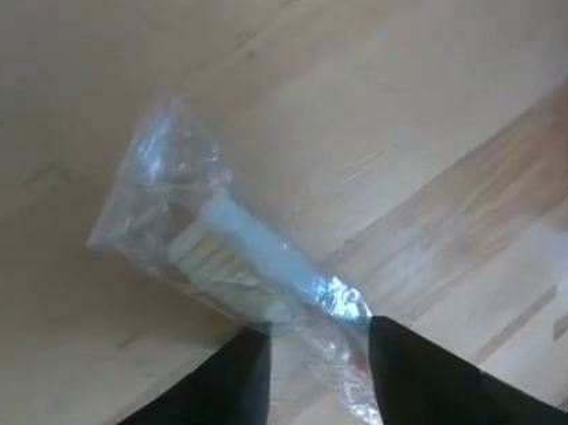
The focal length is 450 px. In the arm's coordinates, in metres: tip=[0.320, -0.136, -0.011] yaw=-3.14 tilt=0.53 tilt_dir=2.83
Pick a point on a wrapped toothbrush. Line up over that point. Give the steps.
Wrapped toothbrush: pixel (253, 273)
Going straight down, the gripper lands at: (317, 320)
Offset right in the image: about -0.017 m
Offset up in the image: about 0.018 m
Image right, in the arm's axes = (cos(yaw), sin(yaw)) = (cos(-3.14), sin(-3.14)) = (-1.000, -0.002)
Image up, in the arm's axes = (-sin(yaw), cos(yaw)) = (0.002, -1.000)
Move = offset right * image right + offset up * image up = -0.017 * (-1.000, -0.002) + 0.018 * (0.002, -1.000) = (0.017, -0.018) m
New position = tip + move = (0.320, -0.136) + (0.017, -0.018) = (0.337, -0.154) m
Length of the move = sqrt(0.017^2 + (-0.018)^2) = 0.025 m
Lined up to begin with (within 0.02 m)? 0.025 >= 0.02, so no
